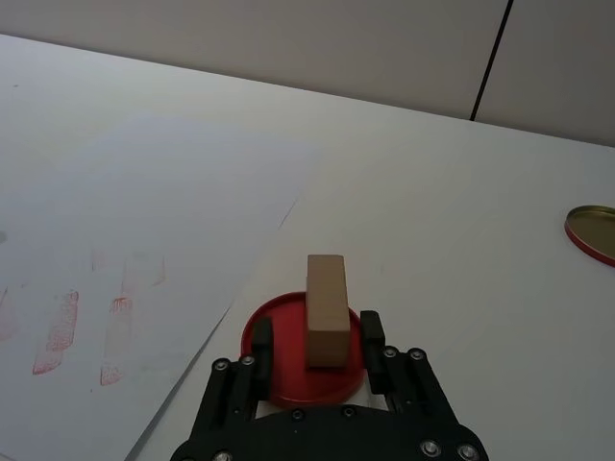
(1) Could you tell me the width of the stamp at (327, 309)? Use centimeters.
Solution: 1.9 centimeters
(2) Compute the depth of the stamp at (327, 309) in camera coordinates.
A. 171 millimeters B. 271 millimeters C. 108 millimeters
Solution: A. 171 millimeters
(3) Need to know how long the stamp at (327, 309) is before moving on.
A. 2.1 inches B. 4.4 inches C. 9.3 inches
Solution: A. 2.1 inches
